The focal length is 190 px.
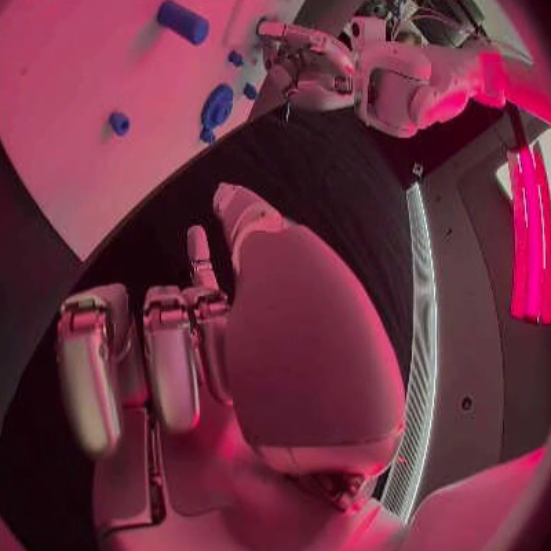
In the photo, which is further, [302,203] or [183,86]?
[302,203]

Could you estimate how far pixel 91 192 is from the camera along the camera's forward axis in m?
0.109

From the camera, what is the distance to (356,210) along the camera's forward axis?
1.266 meters

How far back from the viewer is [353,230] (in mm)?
1174

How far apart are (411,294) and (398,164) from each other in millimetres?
1603

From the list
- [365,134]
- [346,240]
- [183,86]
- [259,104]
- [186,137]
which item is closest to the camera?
[183,86]

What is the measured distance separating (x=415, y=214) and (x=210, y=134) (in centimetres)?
266.5

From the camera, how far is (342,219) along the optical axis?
1.134m

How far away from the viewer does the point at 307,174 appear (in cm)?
105.6

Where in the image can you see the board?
(77,91)

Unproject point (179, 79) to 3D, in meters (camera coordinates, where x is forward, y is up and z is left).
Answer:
(0.125, 0.155, 0.088)

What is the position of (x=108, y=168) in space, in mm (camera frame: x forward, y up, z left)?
(114, 80, 152)

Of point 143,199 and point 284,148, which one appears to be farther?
point 284,148

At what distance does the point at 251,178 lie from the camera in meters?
0.804

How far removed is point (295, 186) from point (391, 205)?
1.414 metres

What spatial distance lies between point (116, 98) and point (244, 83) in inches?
9.33

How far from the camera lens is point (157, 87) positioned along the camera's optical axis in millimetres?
107

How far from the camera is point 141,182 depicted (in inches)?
7.27
